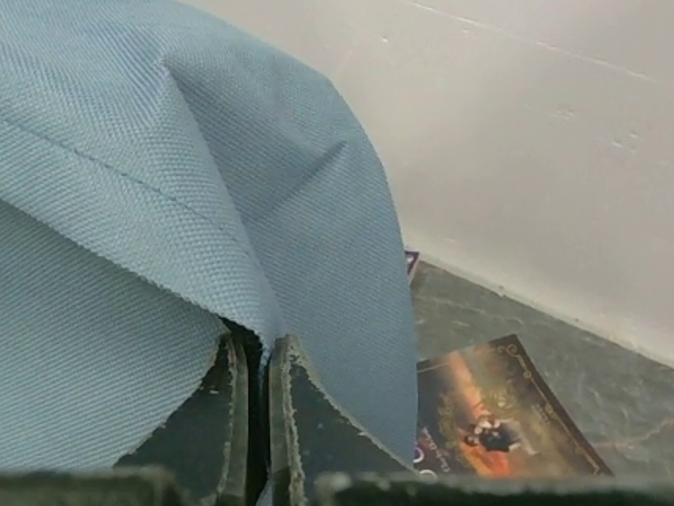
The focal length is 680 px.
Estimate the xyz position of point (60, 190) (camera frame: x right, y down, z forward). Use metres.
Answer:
(-0.052, -0.012, 0.124)

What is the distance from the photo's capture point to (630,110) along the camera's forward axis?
58.3 cm

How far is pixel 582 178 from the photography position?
0.63 m

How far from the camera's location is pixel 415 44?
24.92 inches

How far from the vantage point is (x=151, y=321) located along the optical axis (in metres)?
0.16

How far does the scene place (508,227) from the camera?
0.69 meters

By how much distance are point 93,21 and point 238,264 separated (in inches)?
3.10

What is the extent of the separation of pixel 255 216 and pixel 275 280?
17 millimetres

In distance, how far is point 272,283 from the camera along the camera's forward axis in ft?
0.54

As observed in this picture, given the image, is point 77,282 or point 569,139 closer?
point 77,282

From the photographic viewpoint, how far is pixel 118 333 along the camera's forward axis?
0.17 metres

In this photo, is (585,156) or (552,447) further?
(585,156)

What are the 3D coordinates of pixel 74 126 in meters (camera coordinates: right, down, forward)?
(-0.051, -0.024, 0.127)

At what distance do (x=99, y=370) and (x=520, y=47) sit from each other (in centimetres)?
51.9

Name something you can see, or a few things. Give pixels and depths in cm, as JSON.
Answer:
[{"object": "small card", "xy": [479, 410], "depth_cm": 54.9}]

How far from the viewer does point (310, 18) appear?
664 millimetres

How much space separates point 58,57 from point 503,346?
0.51m

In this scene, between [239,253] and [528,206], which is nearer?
[239,253]
